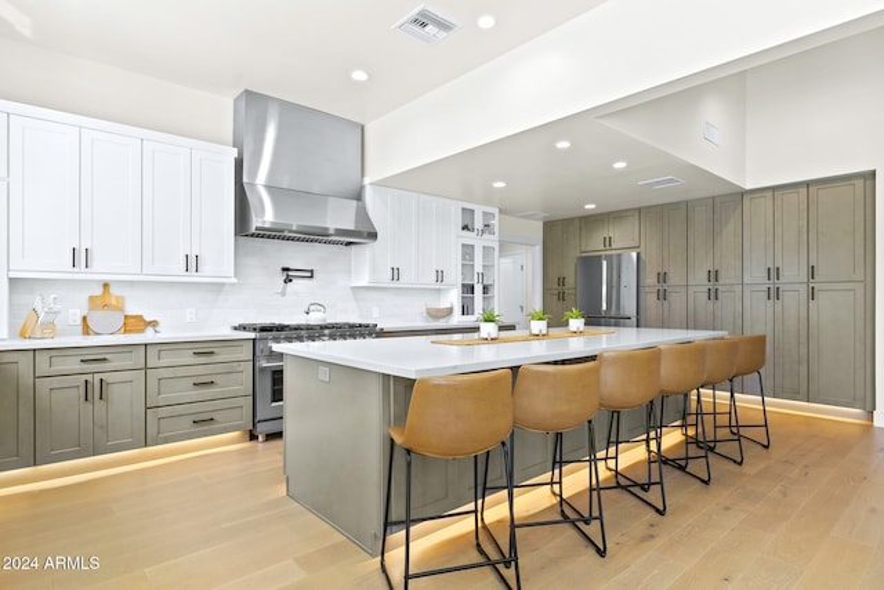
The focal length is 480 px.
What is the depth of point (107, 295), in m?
3.932
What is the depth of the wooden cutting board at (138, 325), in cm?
404.3
